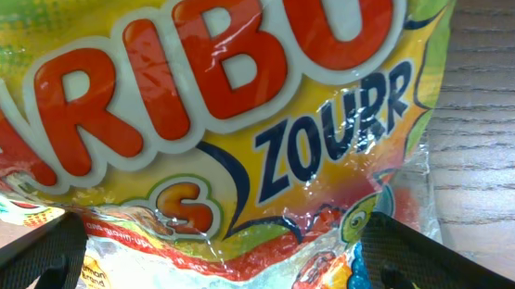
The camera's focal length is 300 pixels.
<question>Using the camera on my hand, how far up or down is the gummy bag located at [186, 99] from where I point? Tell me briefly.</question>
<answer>About 5.3 cm up.</answer>
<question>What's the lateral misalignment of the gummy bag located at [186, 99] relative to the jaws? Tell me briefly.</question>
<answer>It's 0.6 cm left.</answer>
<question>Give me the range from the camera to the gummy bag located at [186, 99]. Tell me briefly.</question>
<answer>About 5.4 cm from the camera.</answer>
